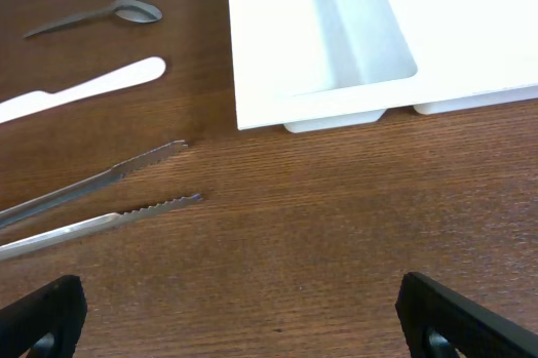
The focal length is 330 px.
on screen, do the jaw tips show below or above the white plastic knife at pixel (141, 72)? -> Below.
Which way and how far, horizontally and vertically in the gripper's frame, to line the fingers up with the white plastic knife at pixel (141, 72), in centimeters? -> 7.9 cm left, 3.0 cm up.
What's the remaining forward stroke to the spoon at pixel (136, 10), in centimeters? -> ~25.1 cm.
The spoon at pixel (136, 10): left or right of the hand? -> Left.
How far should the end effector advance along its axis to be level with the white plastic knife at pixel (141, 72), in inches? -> ~7.6 in.
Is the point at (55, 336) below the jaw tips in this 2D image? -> Yes.
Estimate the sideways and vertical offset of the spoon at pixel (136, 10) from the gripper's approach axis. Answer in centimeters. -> 9.4 cm left, 7.3 cm up.
